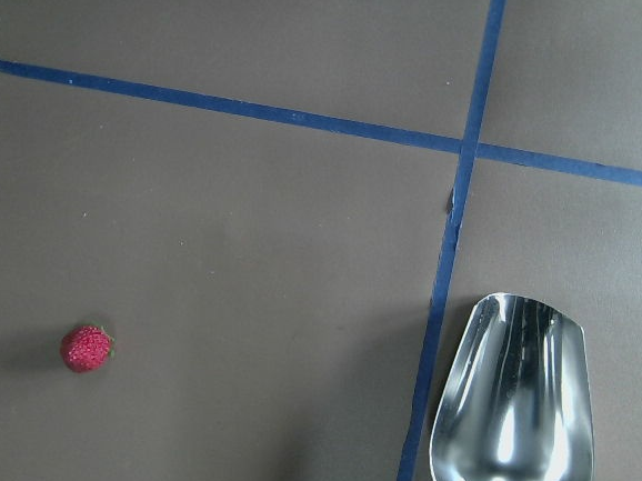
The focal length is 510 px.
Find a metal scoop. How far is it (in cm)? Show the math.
Pixel: (513, 431)
Endpoints: (439, 407), (589, 407)
Apparent span = 589 - 439 = 150 px
Real span ≈ 9.6 cm
Depth = focal length · real span / apparent span = 510 · 9.6 / 150 = 32.6 cm
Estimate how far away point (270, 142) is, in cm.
36.3
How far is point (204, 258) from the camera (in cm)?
36.4
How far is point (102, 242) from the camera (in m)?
0.368
